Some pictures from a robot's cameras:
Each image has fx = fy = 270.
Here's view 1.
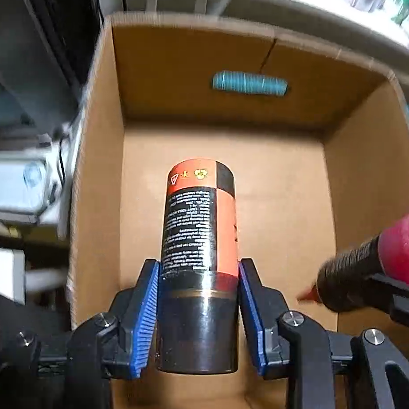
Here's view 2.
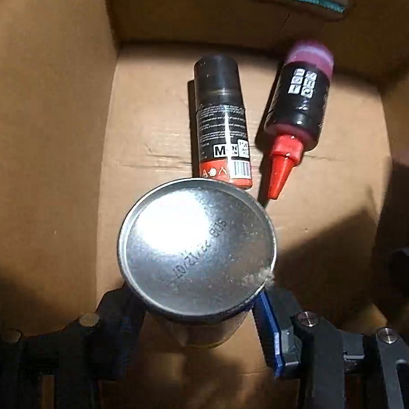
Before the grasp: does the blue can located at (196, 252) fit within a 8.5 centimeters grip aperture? Yes.
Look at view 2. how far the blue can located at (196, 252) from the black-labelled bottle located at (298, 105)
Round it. 14 centimeters.
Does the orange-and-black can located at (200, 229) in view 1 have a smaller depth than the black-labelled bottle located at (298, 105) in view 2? Yes.
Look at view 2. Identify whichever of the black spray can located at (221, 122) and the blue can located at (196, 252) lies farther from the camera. The black spray can.
